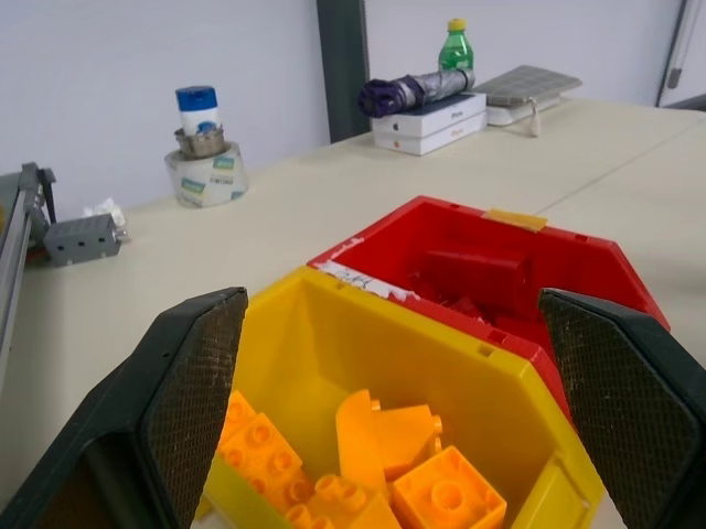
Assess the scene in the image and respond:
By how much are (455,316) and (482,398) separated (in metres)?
0.04

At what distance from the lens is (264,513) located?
15.1cm

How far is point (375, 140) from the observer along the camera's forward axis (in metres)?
0.69

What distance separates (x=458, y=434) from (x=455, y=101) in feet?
1.97

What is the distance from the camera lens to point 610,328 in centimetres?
7.4

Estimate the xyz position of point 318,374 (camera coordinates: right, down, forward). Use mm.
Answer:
(-21, 65, 264)

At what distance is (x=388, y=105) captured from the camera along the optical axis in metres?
0.62

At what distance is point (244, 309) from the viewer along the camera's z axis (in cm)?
10.1

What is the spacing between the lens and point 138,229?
1.661 feet

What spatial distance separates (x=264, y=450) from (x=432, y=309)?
10.2 centimetres

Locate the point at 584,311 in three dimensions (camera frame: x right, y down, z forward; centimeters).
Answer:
(4.4, 0.9, 8.2)

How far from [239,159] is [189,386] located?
52.9 cm

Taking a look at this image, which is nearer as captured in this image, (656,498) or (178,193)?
(656,498)

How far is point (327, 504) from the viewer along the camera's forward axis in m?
0.16

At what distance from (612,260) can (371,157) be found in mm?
457

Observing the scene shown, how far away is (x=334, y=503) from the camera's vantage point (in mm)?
158

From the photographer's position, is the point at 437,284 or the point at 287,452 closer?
the point at 287,452

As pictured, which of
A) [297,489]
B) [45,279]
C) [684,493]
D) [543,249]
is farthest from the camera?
[45,279]

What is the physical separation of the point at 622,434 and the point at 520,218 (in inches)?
9.08

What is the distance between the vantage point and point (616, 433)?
0.07 m

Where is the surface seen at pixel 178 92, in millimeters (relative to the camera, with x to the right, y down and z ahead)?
(-205, -206, 510)

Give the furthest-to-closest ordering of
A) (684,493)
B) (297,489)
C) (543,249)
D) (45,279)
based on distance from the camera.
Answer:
(45,279) → (543,249) → (297,489) → (684,493)

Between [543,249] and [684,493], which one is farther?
[543,249]
